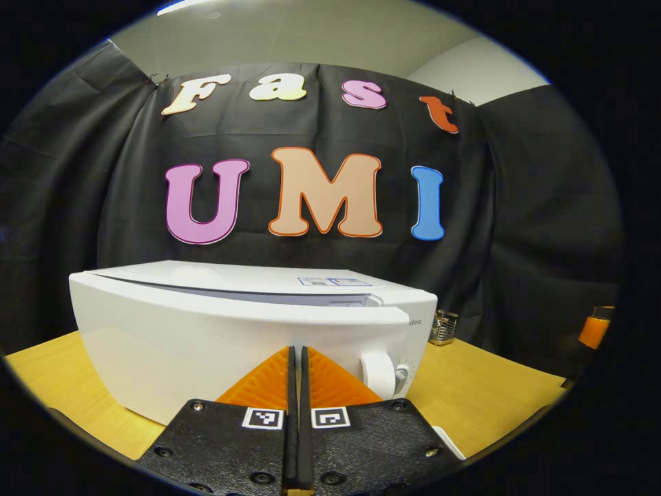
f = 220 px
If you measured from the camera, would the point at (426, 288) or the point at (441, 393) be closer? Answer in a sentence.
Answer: Between the point at (426, 288) and the point at (441, 393), the lens is nearest to the point at (441, 393).
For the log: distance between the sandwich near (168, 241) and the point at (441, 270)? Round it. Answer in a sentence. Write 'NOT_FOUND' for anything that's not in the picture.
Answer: NOT_FOUND
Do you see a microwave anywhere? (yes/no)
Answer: Yes
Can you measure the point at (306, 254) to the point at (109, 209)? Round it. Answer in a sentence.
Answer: Between the point at (306, 254) and the point at (109, 209), the distance is 77 cm.
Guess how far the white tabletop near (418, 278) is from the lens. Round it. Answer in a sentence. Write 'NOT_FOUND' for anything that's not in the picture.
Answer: NOT_FOUND
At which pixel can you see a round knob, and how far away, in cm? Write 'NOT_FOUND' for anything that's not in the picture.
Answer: (379, 375), 13 cm
